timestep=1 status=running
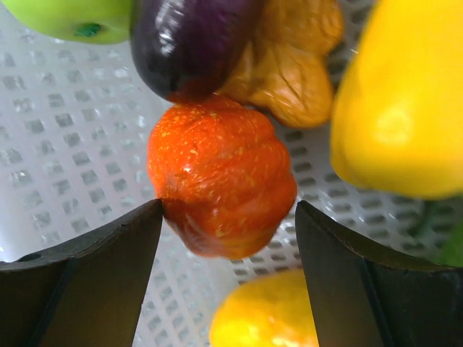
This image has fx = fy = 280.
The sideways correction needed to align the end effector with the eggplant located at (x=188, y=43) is 0.01 meters to the left.
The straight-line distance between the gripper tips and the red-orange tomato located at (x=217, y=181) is 0.04 meters.
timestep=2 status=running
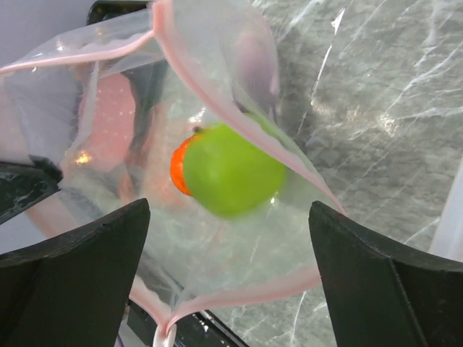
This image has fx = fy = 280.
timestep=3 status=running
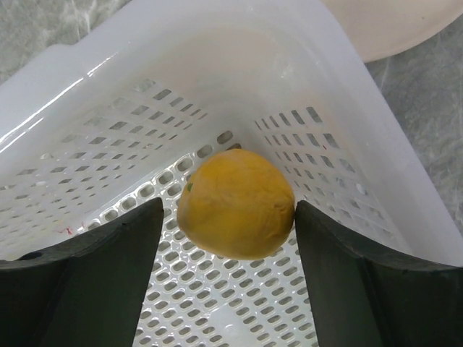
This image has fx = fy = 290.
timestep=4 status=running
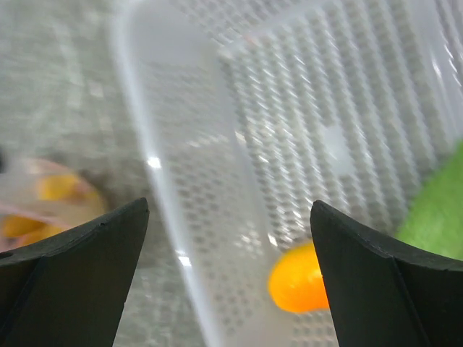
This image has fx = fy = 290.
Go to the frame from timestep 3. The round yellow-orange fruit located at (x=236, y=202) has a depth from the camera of 0.13 meters.
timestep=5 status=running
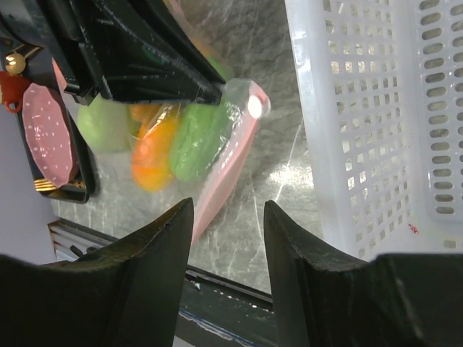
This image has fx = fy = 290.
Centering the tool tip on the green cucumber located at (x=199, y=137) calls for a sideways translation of 0.03 meters to the left.
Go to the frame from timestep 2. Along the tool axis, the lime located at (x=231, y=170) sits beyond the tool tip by 0.07 meters.
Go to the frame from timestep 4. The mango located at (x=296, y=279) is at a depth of 0.25 meters.
